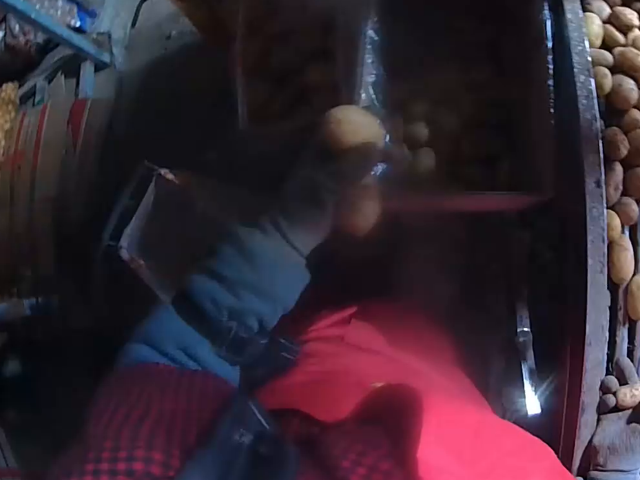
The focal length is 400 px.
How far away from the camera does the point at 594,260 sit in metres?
0.36

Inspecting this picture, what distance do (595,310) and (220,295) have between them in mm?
384

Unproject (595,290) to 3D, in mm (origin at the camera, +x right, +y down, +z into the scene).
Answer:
(293, 61, 355)

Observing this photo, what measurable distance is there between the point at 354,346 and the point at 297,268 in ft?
0.39

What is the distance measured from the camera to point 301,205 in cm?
36.7

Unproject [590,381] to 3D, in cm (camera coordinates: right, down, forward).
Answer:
(28.9, 16.9, 35.0)

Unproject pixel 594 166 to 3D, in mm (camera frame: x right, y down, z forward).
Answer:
(304, -81, 363)

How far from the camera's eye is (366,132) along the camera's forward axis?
345 mm

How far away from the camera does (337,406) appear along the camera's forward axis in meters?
0.30

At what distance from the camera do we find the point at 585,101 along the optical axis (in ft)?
1.21

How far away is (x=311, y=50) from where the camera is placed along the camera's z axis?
71.1 centimetres

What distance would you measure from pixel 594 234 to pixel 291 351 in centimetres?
34.7

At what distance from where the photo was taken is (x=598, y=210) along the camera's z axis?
36.0 cm

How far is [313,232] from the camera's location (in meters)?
0.38

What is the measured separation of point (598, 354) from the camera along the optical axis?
354mm
